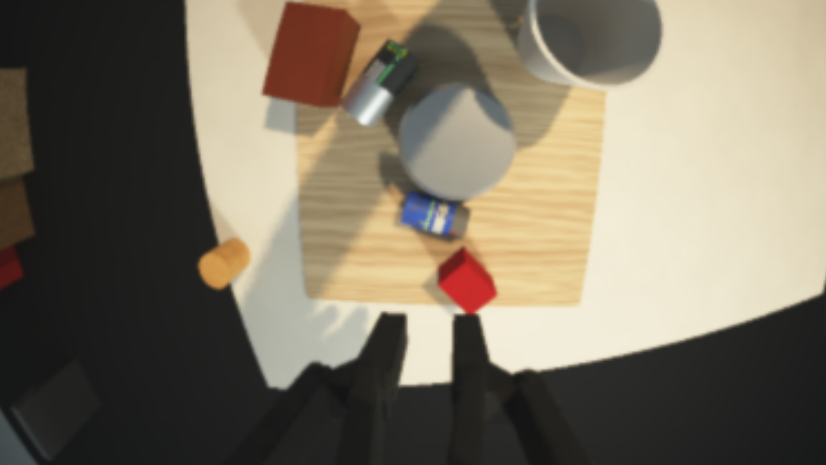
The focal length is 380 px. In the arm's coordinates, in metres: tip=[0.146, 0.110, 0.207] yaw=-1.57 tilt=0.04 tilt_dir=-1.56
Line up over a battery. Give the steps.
Battery: at (435, 214)
Going straight down, the gripper lands at: (436, 216)
Offset right in the image ≈ -0.001 m
Offset up in the image ≈ 0.002 m
Image right, in the arm's axes = (cos(yaw), sin(yaw)) = (cos(-1.57), sin(-1.57)) = (0.001, -1.000)
Image up, in the arm's axes = (-sin(yaw), cos(yaw)) = (1.000, 0.001)
Move = offset right * image right + offset up * image up = -0.001 * (0.001, -1.000) + 0.002 * (1.000, 0.001) = (0.002, 0.001) m
Target = tip + move = (0.146, 0.110) + (0.002, 0.001) = (0.148, 0.111) m
Distance to move = sqrt(0.002^2 + 0.001^2) = 0.002 m
Lined up before the move (within 0.02 m)? 0.002 < 0.02, so yes
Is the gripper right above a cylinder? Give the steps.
Cylinder: at (225, 263)
Going straight down, the gripper lands at: (436, 216)
Offset right in the image ≈ -0.176 m
Offset up in the image ≈ -0.035 m
Image right, in the arm's axes = (cos(yaw), sin(yaw)) = (cos(-1.57), sin(-1.57)) = (0.001, -1.000)
Image up, in the arm's axes = (-sin(yaw), cos(yaw)) = (1.000, 0.001)
Move = offset right * image right + offset up * image up = -0.176 * (0.001, -1.000) + (-0.035) * (1.000, 0.001) = (-0.035, 0.176) m
Target = tip + move = (0.146, 0.110) + (-0.035, 0.176) = (0.111, 0.286) m
Distance to move = sqrt((-0.035)^2 + 0.176^2) = 0.179 m
Lined up (within 0.02 m)? 0.179 >= 0.02, so no
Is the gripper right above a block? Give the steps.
Block: at (466, 281)
Going straight down, the gripper lands at: (436, 216)
Offset right in the image ≈ 0.023 m
Offset up in the image ≈ -0.048 m
Image right, in the arm's axes = (cos(yaw), sin(yaw)) = (cos(-1.57), sin(-1.57)) = (0.001, -1.000)
Image up, in the arm's axes = (-sin(yaw), cos(yaw)) = (1.000, 0.001)
Move = offset right * image right + offset up * image up = 0.023 * (0.001, -1.000) + (-0.048) * (1.000, 0.001) = (-0.048, -0.023) m
Target = tip + move = (0.146, 0.110) + (-0.048, -0.023) = (0.098, 0.087) m
Distance to move = sqrt((-0.048)^2 + (-0.023)^2) = 0.053 m
Lined up (within 0.02 m)? 0.053 >= 0.02, so no
